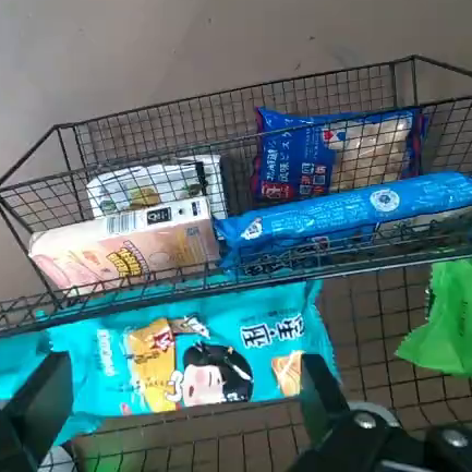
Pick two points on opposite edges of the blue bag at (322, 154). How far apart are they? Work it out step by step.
Actual span ≈ 18.3 cm
Opposite edges: (260, 154), (420, 156)
Span in the image = √((420 − 260)² + (156 − 154)²) = 160 px
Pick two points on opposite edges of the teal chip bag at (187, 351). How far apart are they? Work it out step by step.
Actual span ≈ 4.3 cm
Opposite edges: (178, 302), (197, 404)
Span in the image = √((197 − 178)² + (404 − 302)²) = 104 px
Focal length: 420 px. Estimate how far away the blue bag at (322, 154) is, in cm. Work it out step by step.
Depth = focal length × actual span / span in the image = 420 × 18.3 / 160 = 48.0 cm
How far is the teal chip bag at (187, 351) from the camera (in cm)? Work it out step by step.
Depth = focal length × actual span / span in the image = 420 × 4.3 / 104 = 17.4 cm
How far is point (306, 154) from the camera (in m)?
0.469
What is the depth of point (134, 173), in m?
0.485
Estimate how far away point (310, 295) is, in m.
0.164
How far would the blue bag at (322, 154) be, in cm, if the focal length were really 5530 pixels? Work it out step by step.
Depth = focal length × actual span / span in the image = 5530 × 18.3 / 160 = 632.5 cm
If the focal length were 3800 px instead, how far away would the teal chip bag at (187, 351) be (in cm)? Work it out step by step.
Depth = focal length × actual span / span in the image = 3800 × 4.3 / 104 = 157.1 cm
